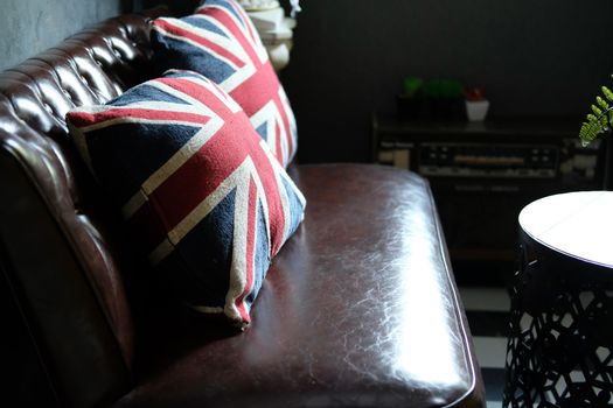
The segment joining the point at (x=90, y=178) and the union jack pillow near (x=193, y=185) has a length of 0.2 meters.
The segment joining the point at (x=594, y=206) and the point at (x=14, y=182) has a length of 1.2 meters.
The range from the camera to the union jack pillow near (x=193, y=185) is 2.0 meters.
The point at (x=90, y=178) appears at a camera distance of 2.0 meters.
